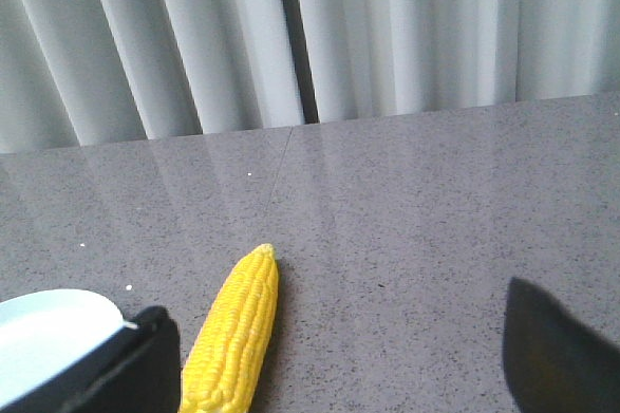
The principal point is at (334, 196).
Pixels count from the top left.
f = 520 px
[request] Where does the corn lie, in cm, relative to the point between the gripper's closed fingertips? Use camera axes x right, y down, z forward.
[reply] [-7.2, 7.5, 20.6]
